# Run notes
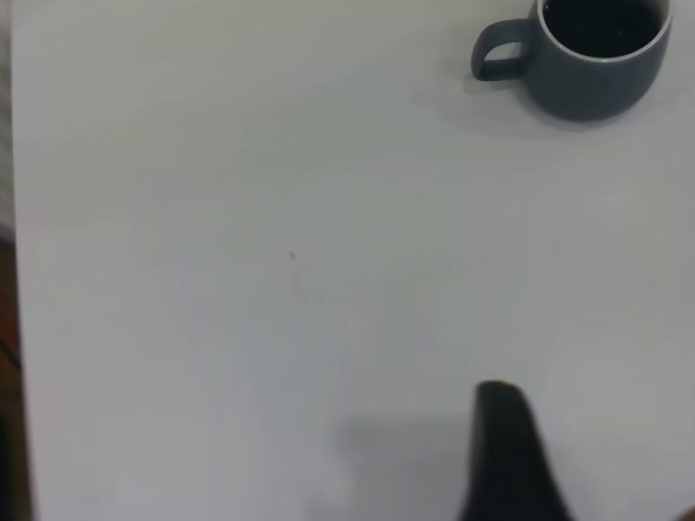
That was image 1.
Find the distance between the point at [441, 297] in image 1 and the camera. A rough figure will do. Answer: Close to 504 mm.
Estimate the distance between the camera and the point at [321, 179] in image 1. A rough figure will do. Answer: Depth: 541 mm.
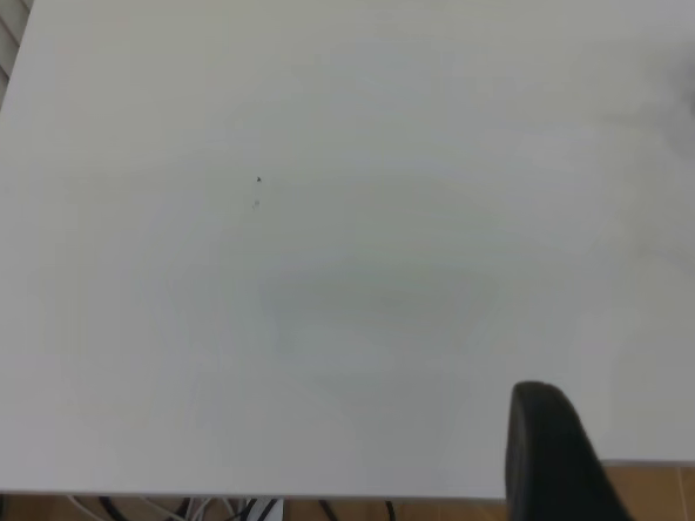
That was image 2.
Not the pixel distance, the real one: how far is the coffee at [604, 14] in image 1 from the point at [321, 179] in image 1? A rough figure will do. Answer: Close to 226 mm.
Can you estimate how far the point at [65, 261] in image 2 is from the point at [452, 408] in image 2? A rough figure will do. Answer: 297 mm
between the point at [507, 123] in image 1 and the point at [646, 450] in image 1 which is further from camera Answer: the point at [507, 123] in image 1
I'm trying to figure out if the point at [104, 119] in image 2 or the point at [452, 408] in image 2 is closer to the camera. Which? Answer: The point at [452, 408] in image 2 is nearer.
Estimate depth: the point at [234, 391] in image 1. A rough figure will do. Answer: I'd estimate 514 mm.
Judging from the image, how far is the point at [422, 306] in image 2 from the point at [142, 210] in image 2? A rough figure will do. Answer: That's roughly 224 mm.
